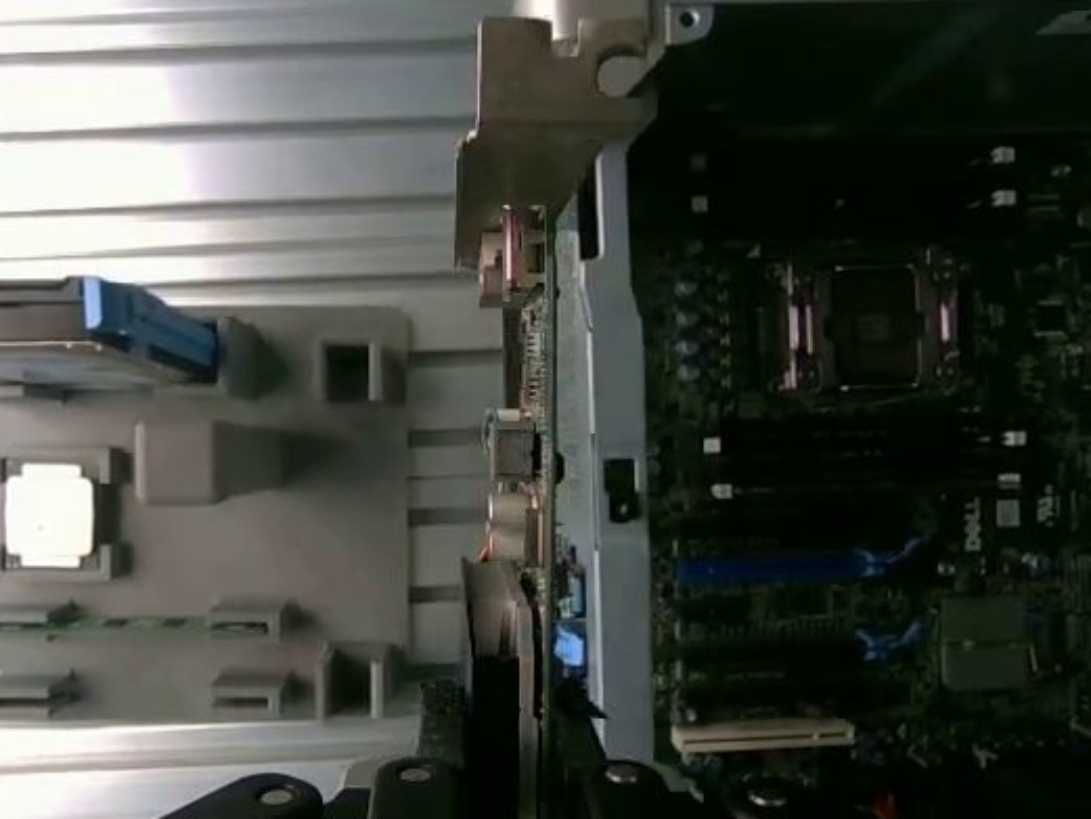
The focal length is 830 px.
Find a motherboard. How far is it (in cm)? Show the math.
Position in the image: (891, 325)
Opposite edges: (884, 141), (884, 767)
Size in the image = 767 − 141 = 626 px
Physical size ≈ 30.8 cm
Depth = focal length × physical size / size in the image = 830 × 30.8 / 626 = 40.8 cm
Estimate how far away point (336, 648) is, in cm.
41.3
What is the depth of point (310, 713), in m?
0.412
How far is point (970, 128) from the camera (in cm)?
39.3
